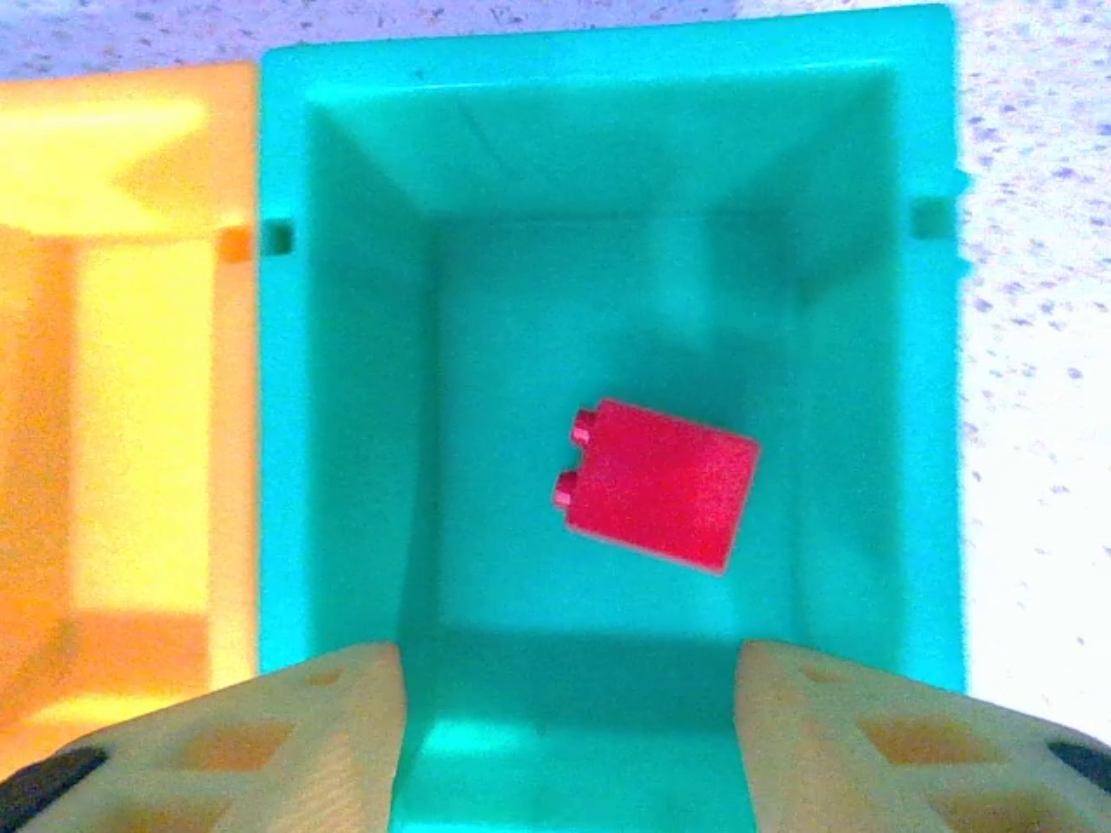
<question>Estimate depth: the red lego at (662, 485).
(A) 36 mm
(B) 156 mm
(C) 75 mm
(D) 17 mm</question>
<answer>B</answer>
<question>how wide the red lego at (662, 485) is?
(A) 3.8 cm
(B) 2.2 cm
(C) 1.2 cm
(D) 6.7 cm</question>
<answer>A</answer>
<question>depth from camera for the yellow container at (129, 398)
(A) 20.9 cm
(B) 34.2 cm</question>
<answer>A</answer>
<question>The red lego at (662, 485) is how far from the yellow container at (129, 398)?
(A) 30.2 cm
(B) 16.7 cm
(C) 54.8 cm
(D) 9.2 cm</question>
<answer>B</answer>
